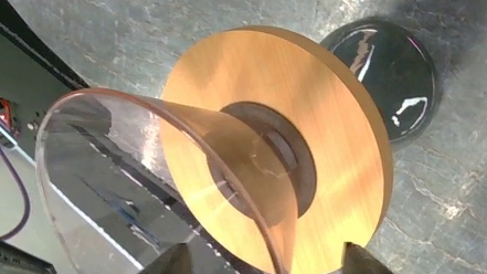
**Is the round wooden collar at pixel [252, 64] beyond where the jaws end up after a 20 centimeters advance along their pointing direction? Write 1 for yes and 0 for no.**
0

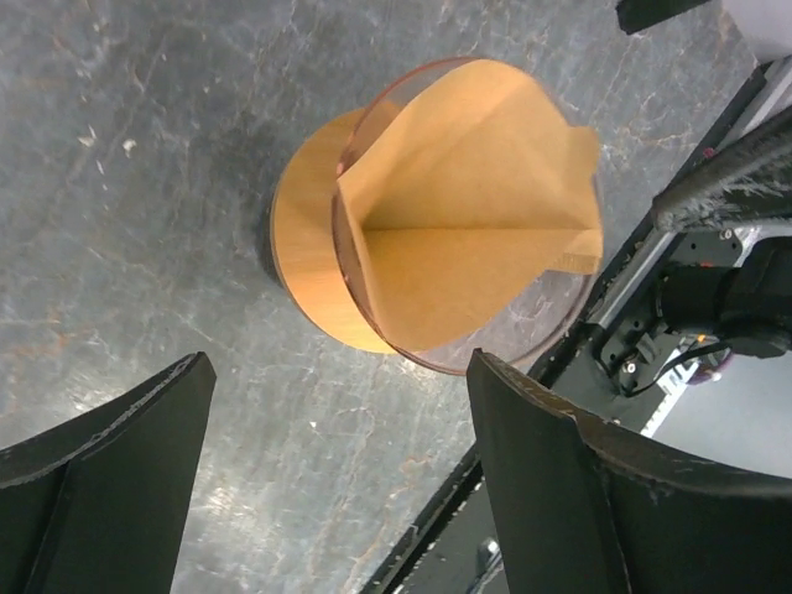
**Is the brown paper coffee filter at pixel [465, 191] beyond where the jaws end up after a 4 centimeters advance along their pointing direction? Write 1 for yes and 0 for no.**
1

